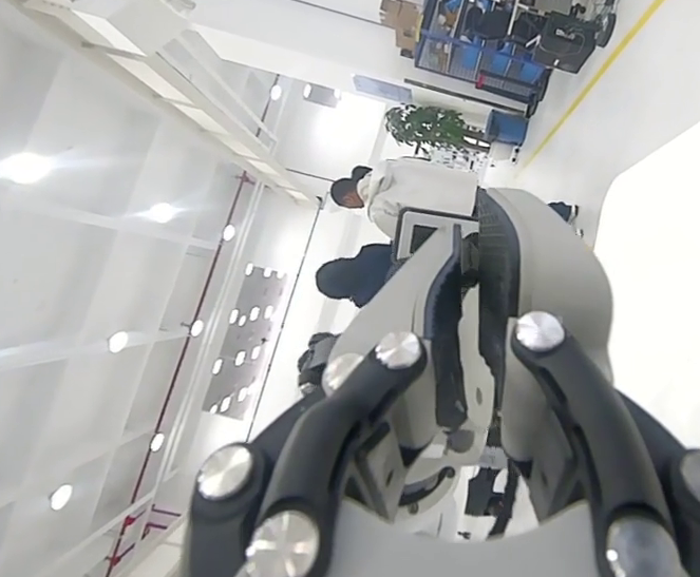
Q: If you measured straight from the surface at <562, 60> to the surface at <691, 46> with a ruler, what would you get in m? Digits only.
A: 2.13
Q: Would you say the surface at <184, 276> or the surface at <691, 46> is farther from the camera?
A: surface at <184, 276>
Q: Need depth of the surface at <562, 60> from the camera. Measure in m. Digits only.
A: 3.65
Q: How far off is the surface at <642, 261> from whoever took this picture in m? Digits only.
A: 0.50
Q: Which would the camera see as farther away: the surface at <103, 442> or the surface at <89, 112>?
A: surface at <103, 442>
Q: How far away from the viewer does the surface at <3, 421> sit in m? Digits only.
A: 7.71
Q: How far is it from the surface at <89, 112> over to the surface at <103, 442> in m? Digits only.
A: 5.04
